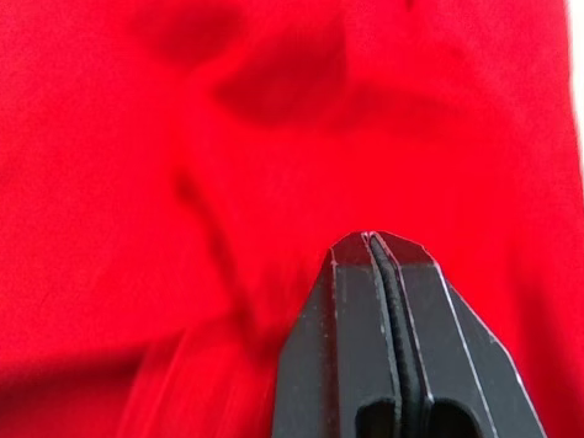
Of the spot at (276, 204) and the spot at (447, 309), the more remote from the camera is the spot at (276, 204).
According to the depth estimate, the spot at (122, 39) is 0.112 m from the camera.
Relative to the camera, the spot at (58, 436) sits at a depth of 0.082 m.
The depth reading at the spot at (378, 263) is 0.075 m.
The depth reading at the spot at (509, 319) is 0.097 m.
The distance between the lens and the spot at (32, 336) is 0.084 m.
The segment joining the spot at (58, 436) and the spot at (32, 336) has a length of 0.017 m.
